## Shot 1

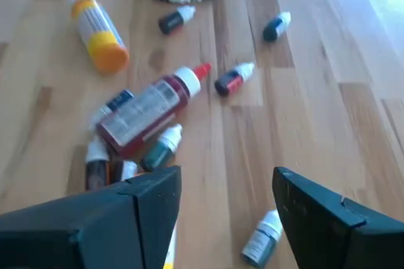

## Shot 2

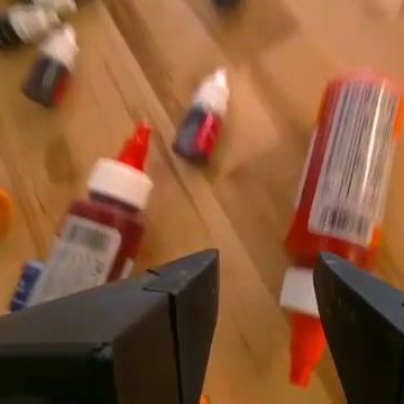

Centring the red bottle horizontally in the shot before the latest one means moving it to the right.
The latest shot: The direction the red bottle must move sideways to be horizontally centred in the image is right.
